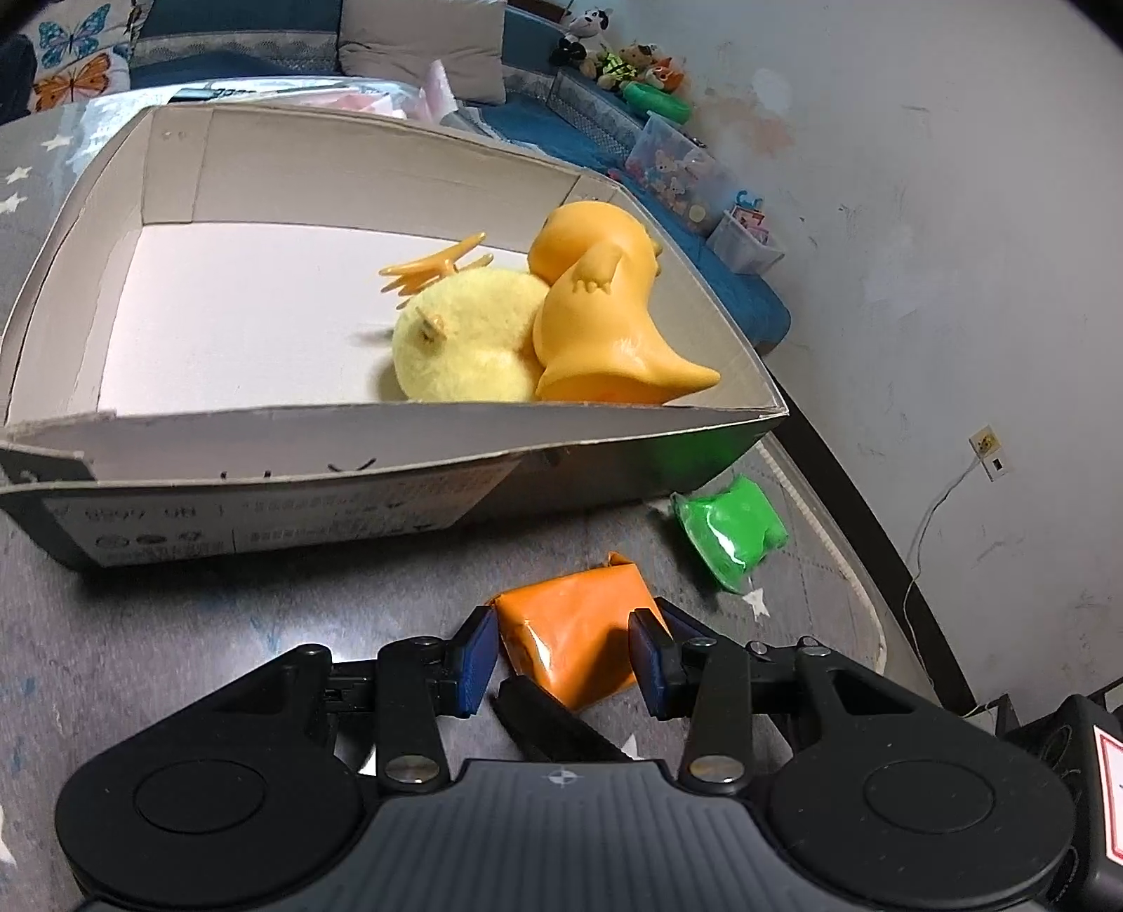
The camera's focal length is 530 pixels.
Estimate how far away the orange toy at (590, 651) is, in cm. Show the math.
Real span: about 4.0 cm
Endpoints: (563, 577), (607, 697)
Span in pixels = sqrt((607 - 563)^2 + (697 - 577)^2) = 128 px
Distance = focal length * real span / span in pixels = 530 * 4.0 / 128 = 16.6 cm
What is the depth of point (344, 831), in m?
0.05
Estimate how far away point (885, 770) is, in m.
0.05
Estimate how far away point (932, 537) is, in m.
1.51
